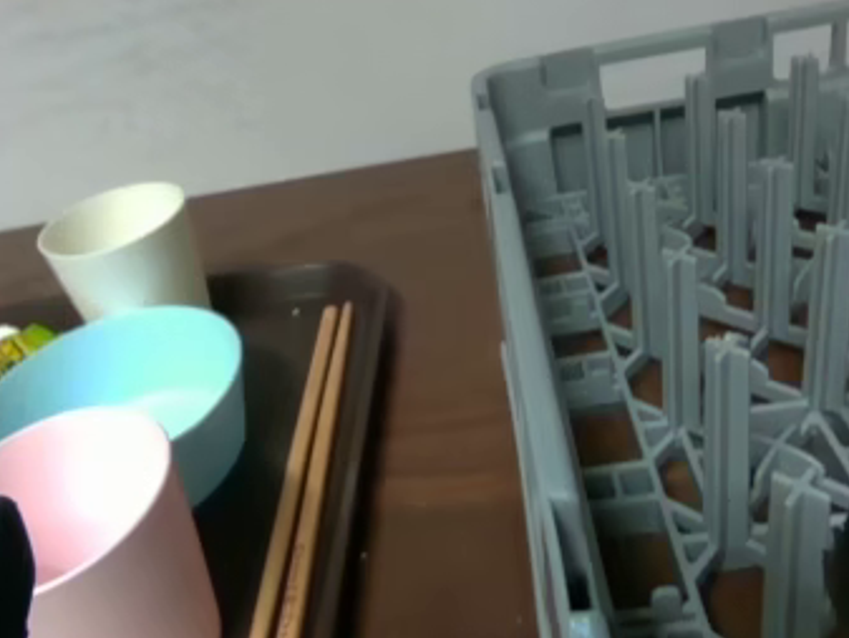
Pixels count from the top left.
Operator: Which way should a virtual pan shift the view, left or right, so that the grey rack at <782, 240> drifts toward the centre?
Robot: right
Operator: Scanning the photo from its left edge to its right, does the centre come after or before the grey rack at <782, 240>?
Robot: before
